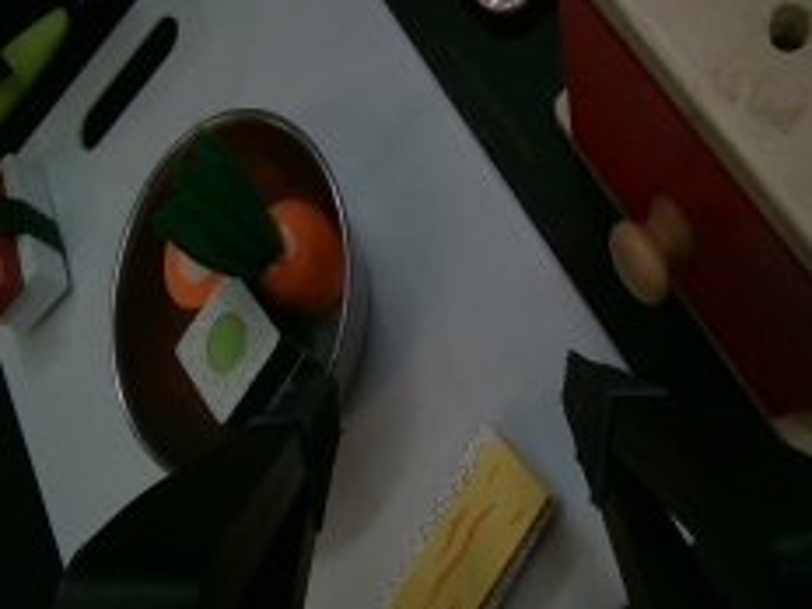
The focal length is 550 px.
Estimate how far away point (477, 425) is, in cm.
22.9
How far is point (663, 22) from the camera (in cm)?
12.8
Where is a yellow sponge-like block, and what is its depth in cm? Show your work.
Position in the image: (467, 565)
Opposite edges: (419, 546), (503, 595)
Size in the image = √((503 − 419)² + (595 − 546)²) = 97 px
Physical size ≈ 3.3 cm
Distance from the camera = focal length × physical size / size in the image = 550 × 3.3 / 97 = 18.7 cm
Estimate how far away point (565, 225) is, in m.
0.233
